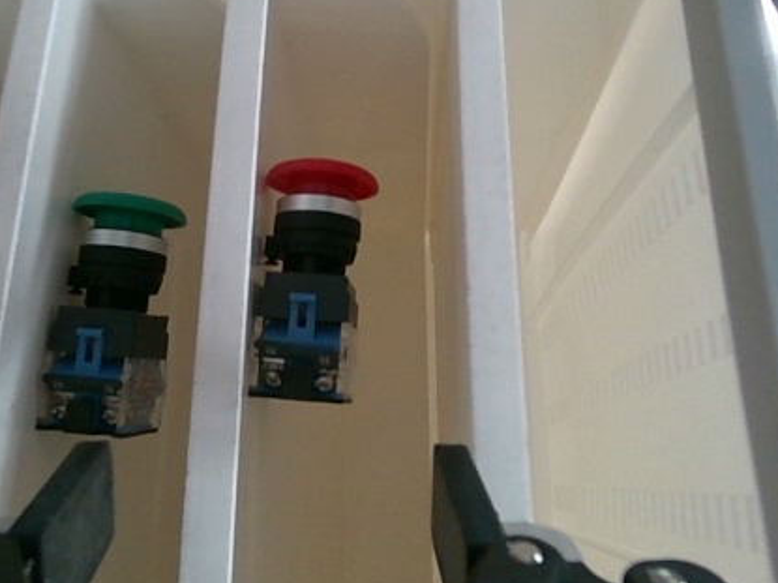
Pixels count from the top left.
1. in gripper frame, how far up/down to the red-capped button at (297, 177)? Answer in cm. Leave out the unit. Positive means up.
7.1
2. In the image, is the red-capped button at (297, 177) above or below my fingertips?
above
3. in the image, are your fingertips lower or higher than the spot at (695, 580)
higher
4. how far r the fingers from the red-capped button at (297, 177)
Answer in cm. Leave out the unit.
10.8
